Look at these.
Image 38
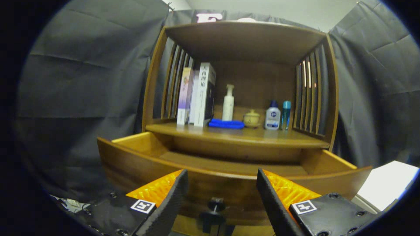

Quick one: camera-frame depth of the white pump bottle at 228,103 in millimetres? 577
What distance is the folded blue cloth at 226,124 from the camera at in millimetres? 523
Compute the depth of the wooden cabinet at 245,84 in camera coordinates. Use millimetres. 660
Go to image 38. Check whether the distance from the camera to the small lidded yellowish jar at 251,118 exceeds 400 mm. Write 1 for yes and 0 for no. 1
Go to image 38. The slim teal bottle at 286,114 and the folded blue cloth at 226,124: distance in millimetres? 262
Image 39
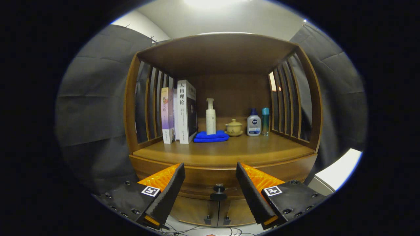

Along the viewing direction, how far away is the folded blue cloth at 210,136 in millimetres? 400
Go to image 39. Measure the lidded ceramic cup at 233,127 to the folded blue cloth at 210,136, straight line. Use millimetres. 118
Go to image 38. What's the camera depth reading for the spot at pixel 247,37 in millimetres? 405
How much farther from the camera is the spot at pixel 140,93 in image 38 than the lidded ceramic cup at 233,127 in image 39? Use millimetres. 460
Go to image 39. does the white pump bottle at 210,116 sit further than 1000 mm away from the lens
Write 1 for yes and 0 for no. 0
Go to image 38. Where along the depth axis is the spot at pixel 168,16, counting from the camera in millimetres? 1033
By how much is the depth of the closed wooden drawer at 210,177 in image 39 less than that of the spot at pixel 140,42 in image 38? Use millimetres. 676
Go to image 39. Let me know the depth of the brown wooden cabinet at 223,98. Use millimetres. 543
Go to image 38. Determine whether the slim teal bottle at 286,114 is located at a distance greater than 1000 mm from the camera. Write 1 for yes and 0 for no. 0
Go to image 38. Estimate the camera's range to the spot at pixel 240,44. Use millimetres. 468
